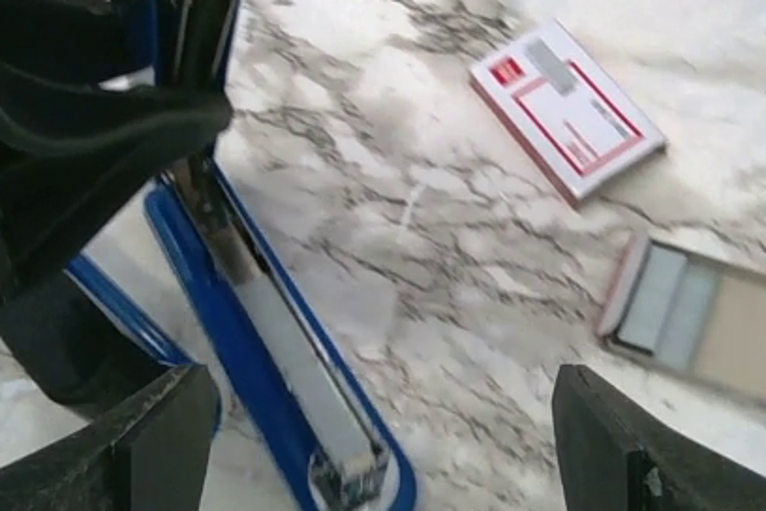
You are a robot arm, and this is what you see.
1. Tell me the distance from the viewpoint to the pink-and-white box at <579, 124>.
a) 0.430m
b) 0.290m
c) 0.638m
b)
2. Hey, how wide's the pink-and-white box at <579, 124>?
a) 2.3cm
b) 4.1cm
b)
